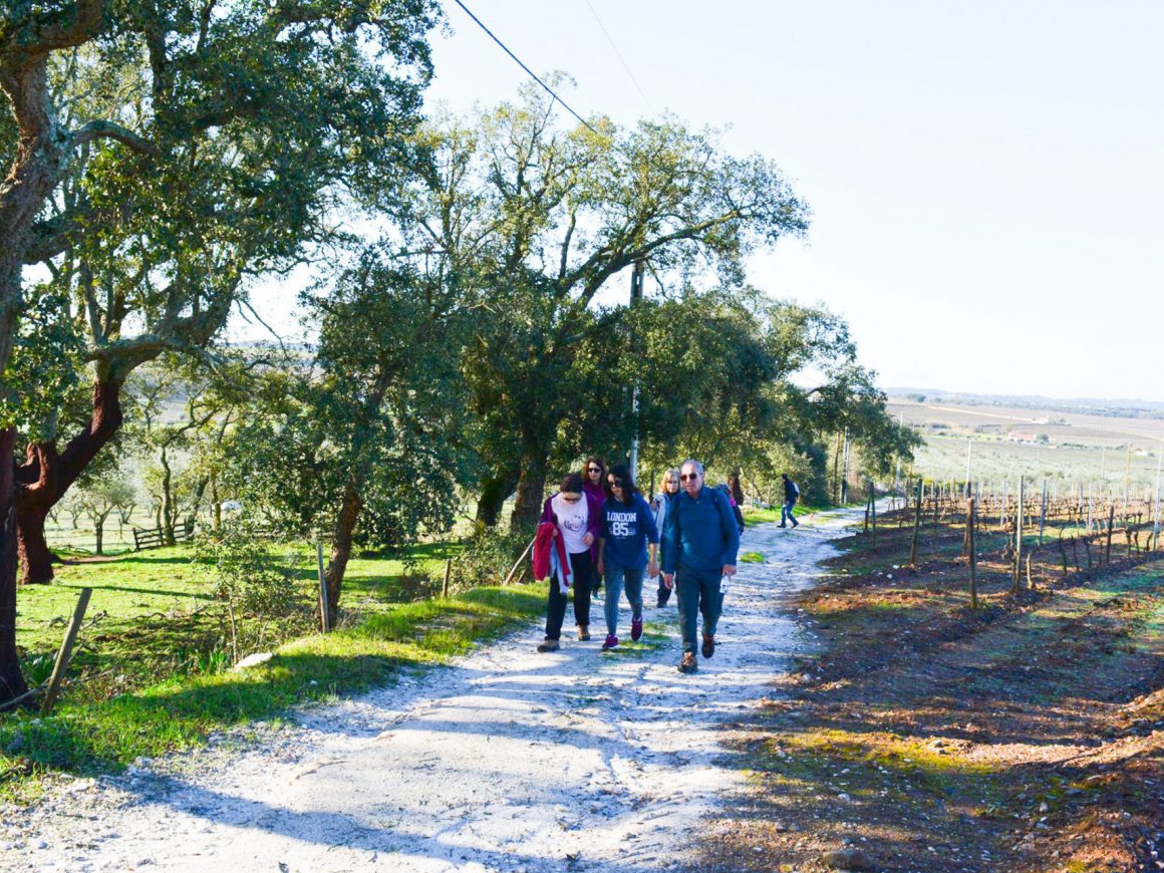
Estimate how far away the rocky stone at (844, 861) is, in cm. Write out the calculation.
Edge pixels: (821, 860), (870, 860)
True span: about 23.0 cm
Apparent span = 870 - 821 = 49 px
Focal length: about 960 px
Depth = focal length * true span / apparent span = 960 * 23.0 / 49 = 450.6 cm
